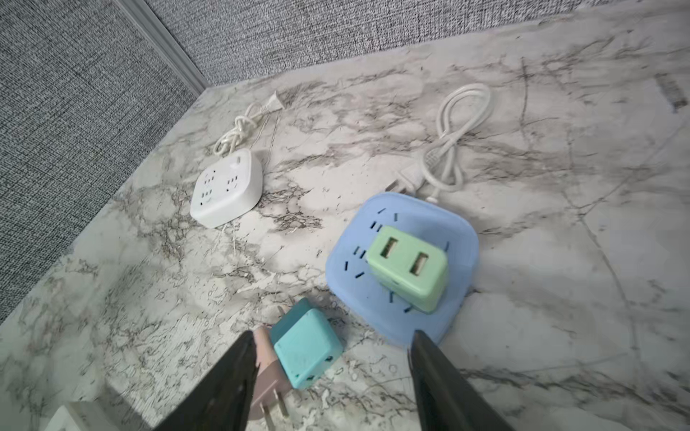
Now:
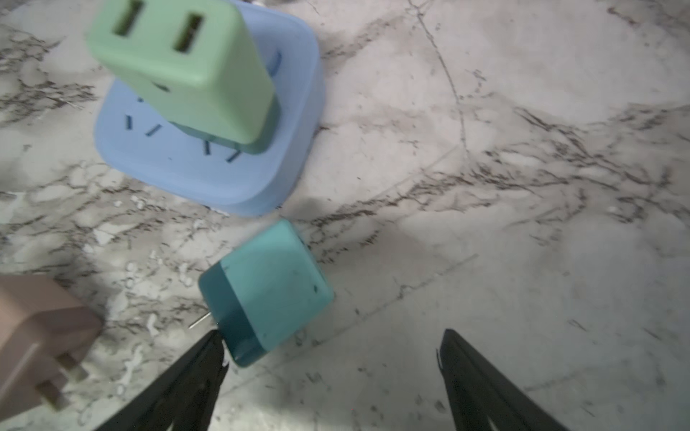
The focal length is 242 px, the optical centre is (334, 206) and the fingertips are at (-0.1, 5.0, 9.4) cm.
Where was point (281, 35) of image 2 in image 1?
[451, 230]
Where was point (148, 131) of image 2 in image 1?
[356, 275]
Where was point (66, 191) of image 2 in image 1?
[295, 280]
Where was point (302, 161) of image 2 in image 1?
[455, 314]
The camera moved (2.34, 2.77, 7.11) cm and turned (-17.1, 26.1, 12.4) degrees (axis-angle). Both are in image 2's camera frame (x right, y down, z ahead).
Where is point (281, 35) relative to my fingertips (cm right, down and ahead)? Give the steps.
Same point in image 1: (451, 230)
Lens distortion: small, but non-square pixels can throw off triangulation
Depth ≈ 11.9 cm
Right of the camera ≈ -2.6 cm
Down from the camera ≈ -7.9 cm
Offset = (right, down, depth) − fingertips = (-2.6, -7.9, 11.9) − (-0.1, 5.0, 9.4) = (-2.5, -12.9, 2.5) cm
Would the fingertips close on that exact spot? no
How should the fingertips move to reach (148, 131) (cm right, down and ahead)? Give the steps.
Same point in image 1: (356, 275)
Lens distortion: small
With the camera's turn undone = (356, 275) rotated by (17.1, -26.1, -12.4) degrees = (250, 208)
Parallax in x = 250 − 148 = 102 px
Pixels from centre = 250 − 334 = -84 px
Depth = (focal length × move right − pixels from centre × move ahead) / parallax = (242 × 2.34 − (-84) × 7.11) / 102 = (566.28 − (-597.24)) / 102 = 1163.52 / 102 = 11.4 cm
Right of the camera ≈ -8.8 cm
Down from the camera ≈ -3.3 cm
Offset = (right, down, depth) − fingertips = (-8.8, -3.3, 11.4) − (-0.1, 5.0, 9.4) = (-8.7, -8.3, 2.0) cm
Would the fingertips close on that exact spot? no
